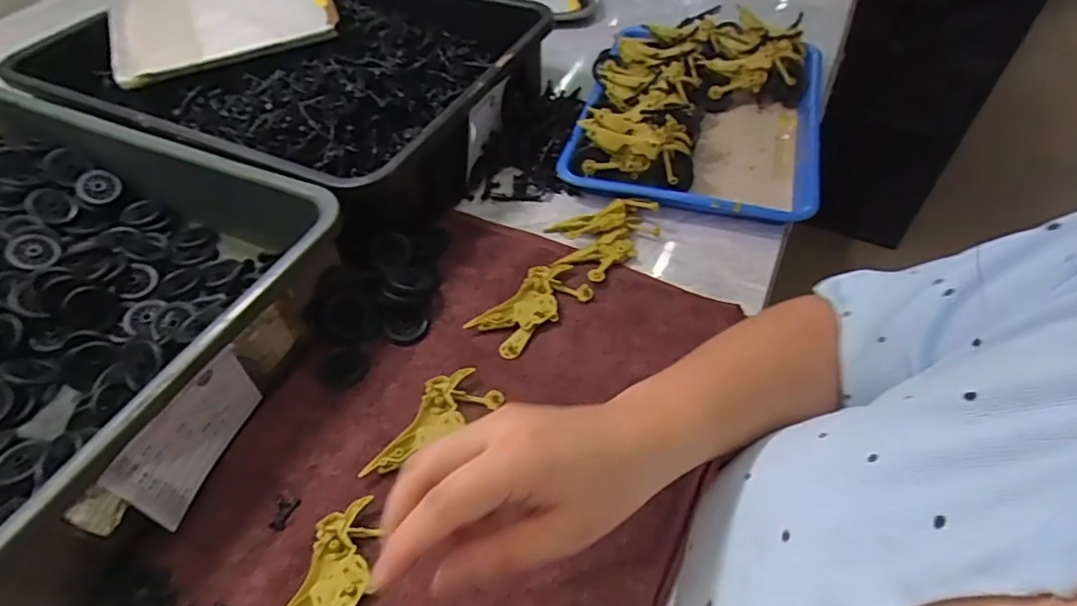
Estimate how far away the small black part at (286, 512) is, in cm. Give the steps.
Endpoints: (289, 495), (275, 531)
Real size: about 2.6 cm
Apparent size = sqrt((289 - 275)^2 + (531 - 495)^2) = 39 px
Focal length: about 580 px
Distance from the camera = focal length * real size / apparent size = 580 * 2.6 / 39 = 38.7 cm
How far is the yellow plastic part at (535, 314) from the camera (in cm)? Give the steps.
Endpoints: (499, 354), (588, 284)
Real size: about 9.7 cm
Apparent size = sqrt((588 - 499)^2 + (354 - 284)^2) = 113 px
Distance from the camera = focal length * real size / apparent size = 580 * 9.7 / 113 = 49.8 cm
